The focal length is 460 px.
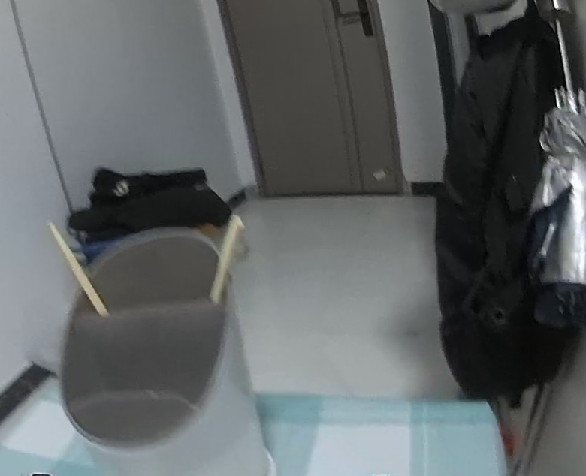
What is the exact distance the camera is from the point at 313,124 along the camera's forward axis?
259.7 centimetres

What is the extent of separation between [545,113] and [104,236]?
1.25 metres

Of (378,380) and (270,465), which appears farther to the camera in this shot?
(378,380)

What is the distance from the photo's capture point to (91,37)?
154.2 cm

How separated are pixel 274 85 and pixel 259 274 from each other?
51.60 inches

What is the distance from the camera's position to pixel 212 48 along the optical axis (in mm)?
2515

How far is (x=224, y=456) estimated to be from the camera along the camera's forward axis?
23.1 centimetres

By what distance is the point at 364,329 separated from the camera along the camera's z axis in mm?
1293

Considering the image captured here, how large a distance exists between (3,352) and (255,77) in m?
2.03

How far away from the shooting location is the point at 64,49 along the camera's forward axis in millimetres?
1396

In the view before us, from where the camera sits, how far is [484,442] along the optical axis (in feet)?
1.01

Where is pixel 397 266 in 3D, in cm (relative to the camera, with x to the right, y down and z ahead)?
(38.6, 9.4, 168.5)

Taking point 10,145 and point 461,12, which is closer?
point 461,12

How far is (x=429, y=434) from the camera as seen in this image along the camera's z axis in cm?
32.6

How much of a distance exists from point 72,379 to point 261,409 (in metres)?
0.19

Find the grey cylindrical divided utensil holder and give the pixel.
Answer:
(164, 393)

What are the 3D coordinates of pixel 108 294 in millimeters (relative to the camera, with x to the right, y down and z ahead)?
(-119, 34, 283)

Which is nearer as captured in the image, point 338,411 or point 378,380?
point 338,411
